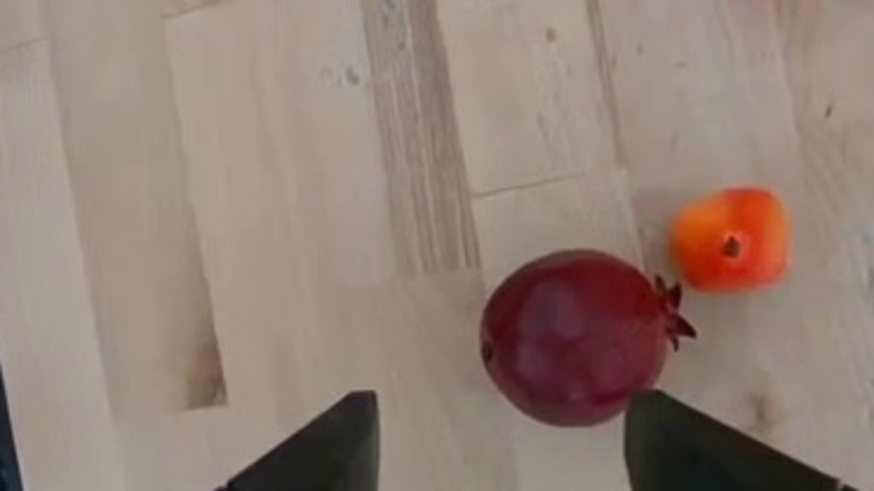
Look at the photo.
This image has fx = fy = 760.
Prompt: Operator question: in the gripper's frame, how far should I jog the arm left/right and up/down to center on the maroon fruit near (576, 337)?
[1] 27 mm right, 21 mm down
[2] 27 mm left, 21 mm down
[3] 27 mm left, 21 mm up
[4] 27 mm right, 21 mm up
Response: [1]

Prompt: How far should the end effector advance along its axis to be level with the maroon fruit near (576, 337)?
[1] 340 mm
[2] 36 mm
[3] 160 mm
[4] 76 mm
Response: [4]

